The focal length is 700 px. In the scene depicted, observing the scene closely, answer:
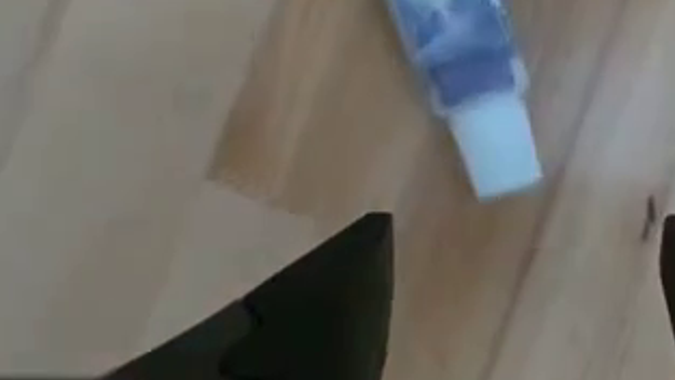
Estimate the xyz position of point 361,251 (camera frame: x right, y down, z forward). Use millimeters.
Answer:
(3, 8, 90)

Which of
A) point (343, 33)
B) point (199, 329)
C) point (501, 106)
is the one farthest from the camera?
point (343, 33)

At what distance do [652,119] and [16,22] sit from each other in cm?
14.7

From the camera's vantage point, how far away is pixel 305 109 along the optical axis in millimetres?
163

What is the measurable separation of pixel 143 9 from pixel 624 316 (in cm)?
13.2

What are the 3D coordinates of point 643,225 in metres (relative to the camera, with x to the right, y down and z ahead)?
(0.073, 0.009, 0.159)

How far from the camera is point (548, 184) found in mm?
160

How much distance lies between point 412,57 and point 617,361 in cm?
8.7

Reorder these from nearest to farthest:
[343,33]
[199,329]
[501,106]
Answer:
[199,329], [501,106], [343,33]

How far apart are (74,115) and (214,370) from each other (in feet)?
0.385

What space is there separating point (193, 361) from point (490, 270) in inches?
4.24

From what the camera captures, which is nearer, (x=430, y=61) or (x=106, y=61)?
(x=430, y=61)

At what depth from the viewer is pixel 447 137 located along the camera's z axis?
0.528ft

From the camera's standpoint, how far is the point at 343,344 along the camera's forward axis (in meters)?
0.080

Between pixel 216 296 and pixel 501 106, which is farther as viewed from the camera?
pixel 216 296

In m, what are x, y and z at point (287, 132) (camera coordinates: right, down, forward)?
(-0.011, -0.013, 0.164)

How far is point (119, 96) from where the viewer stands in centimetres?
16.6

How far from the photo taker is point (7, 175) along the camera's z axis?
16.9 cm

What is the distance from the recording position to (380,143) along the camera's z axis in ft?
0.533

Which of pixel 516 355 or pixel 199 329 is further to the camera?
pixel 516 355

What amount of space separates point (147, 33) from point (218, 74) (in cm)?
1.8

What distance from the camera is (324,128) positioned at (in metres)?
0.163

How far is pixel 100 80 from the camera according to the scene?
0.545 ft
